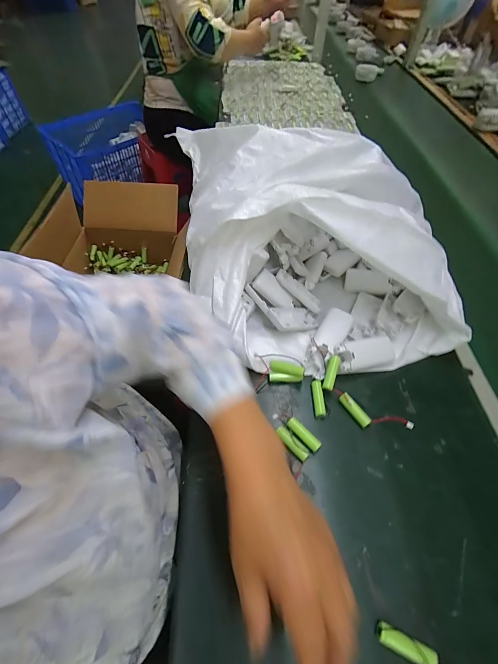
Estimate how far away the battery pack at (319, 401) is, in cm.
41.5
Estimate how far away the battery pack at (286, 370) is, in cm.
43.3
